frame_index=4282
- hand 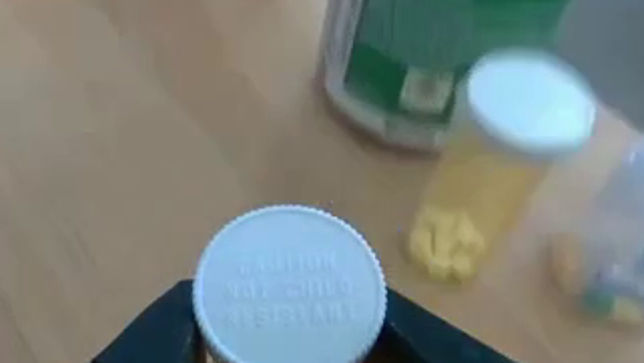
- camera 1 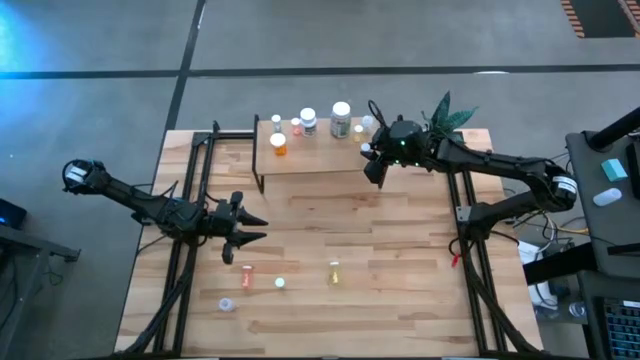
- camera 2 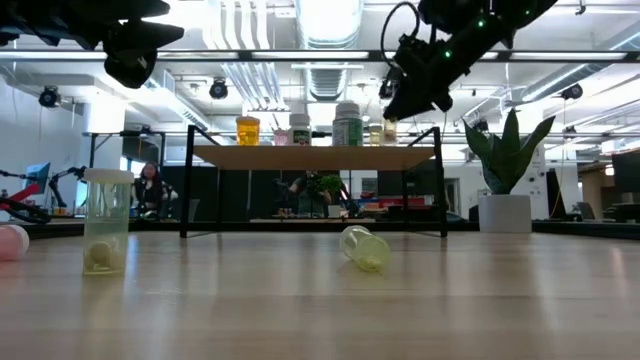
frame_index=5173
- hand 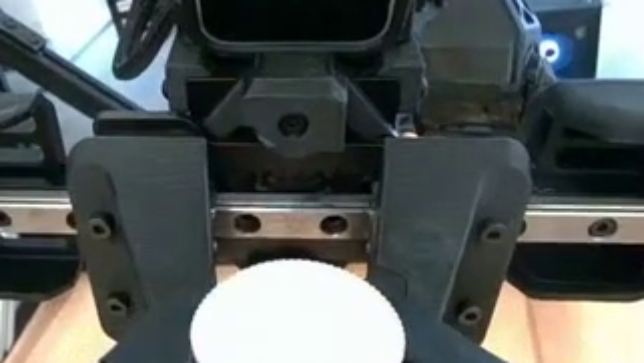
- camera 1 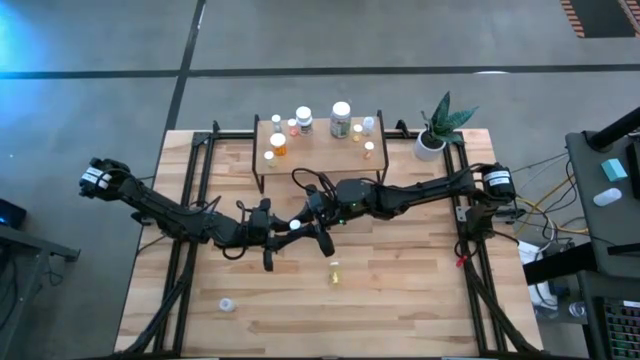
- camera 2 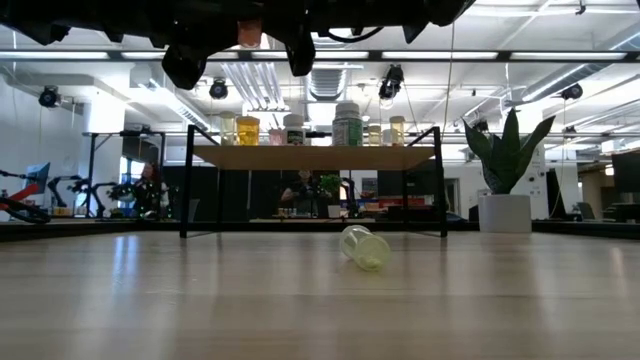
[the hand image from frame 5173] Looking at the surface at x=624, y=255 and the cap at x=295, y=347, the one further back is the surface at x=624, y=255.
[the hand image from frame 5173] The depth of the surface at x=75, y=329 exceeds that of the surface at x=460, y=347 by 39.9 centimetres.
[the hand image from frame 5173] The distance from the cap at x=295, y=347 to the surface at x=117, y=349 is 2.2 centimetres.
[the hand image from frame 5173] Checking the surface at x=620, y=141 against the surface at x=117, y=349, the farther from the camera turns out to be the surface at x=620, y=141.
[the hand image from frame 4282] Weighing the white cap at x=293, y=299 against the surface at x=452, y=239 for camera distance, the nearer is the white cap at x=293, y=299.
